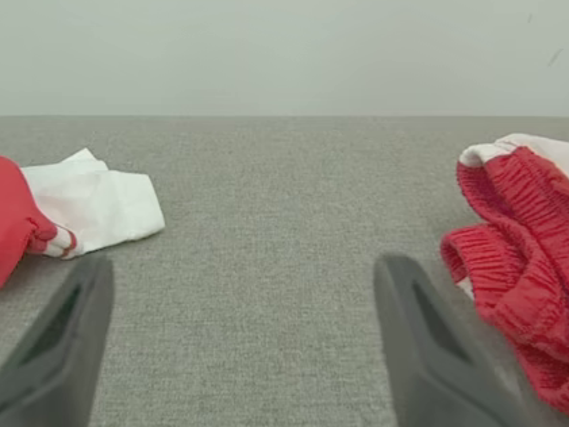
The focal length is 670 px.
What's the camera's distance to point (554, 226)? Report lengths in cm. A rough figure will do. Reply in plain English.
=> The photo places point (554, 226) at a depth of 25cm.
Depth to point (323, 347), please. Report lengths in cm. A rough figure will do. Reply in plain English.
=> Point (323, 347) sits 24cm from the camera.
From where this photo was taken, how far away is point (307, 26)? Report lengths in cm. A rough figure will do. Reply in plain English.
=> The distance from the camera to point (307, 26) is 60cm.
What distance separates point (231, 362) from the camera? Report lengths in cm. A rough figure will do. Reply in plain English.
=> Point (231, 362) lies at roughly 24cm from the camera.
Need the farther of point (18, 179) and point (142, 74) from the camera. Reply in plain English.
=> Between point (18, 179) and point (142, 74), the greater distance from the camera belongs to point (142, 74).
How far is point (379, 65) from where the picture was taken? Report lengths in cm. A rough figure will do. Reply in plain English.
=> Measured from the camera, point (379, 65) is 62cm away.
How distant is point (323, 347) from point (142, 74)? Report lengths in cm. A rough figure will do. Reply in plain English.
=> Measured in 3D, the distance from point (142, 74) to point (323, 347) is 43cm.
